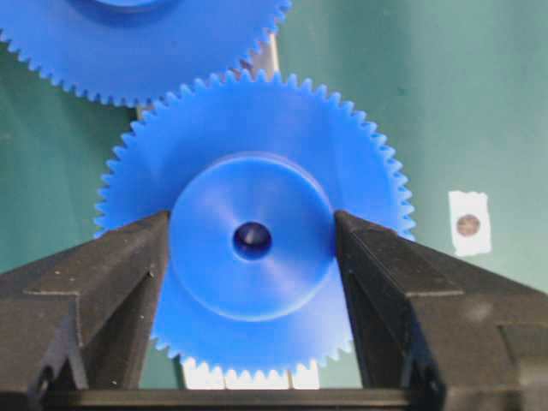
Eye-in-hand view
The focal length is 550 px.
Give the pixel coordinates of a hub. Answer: 253,240
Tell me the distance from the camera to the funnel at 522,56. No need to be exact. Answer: no funnel visible
